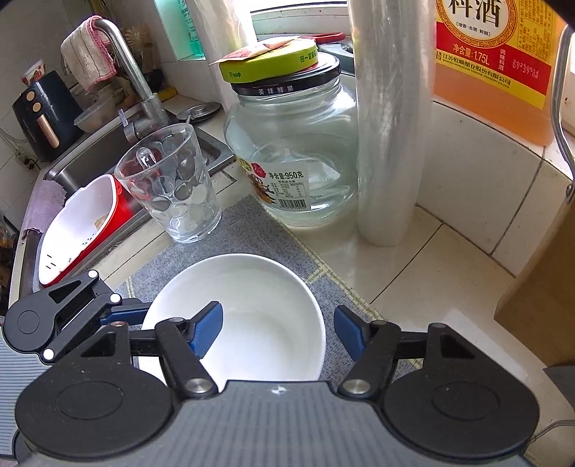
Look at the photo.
Question: Which would the camera see as farther away: pixel [369, 222] or pixel [63, 315]?
Answer: Pixel [369, 222].

Question: checking depth order, pixel [419, 199] or pixel [418, 351] nearer the camera?
Answer: Pixel [418, 351].

Question: Measure how far pixel [419, 199] and pixel [418, 351] are from each other. Report lengths in cm.
Answer: 18.9 centimetres.

Question: Need depth of pixel [326, 222] from the camera. Report lengths in cm.
Answer: 23.8 centimetres.

